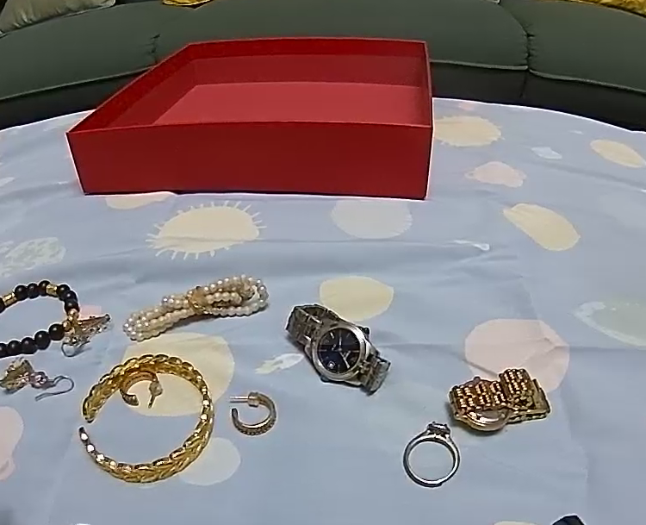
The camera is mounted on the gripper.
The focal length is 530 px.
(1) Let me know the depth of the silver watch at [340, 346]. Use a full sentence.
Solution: The silver watch at [340, 346] sits 21.2 centimeters from the camera.
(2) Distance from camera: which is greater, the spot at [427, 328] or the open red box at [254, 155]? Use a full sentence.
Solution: Of the spot at [427, 328] and the open red box at [254, 155], the one with the larger depth is the open red box at [254, 155].
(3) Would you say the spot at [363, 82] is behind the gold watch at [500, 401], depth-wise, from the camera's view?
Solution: yes
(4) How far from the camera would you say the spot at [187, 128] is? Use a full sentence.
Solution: The spot at [187, 128] is at a depth of 31.7 centimeters.
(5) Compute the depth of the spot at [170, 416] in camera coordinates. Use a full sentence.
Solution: In this image, the depth of the spot at [170, 416] is roughly 19.9 centimeters.
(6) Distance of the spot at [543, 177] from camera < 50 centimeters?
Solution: yes
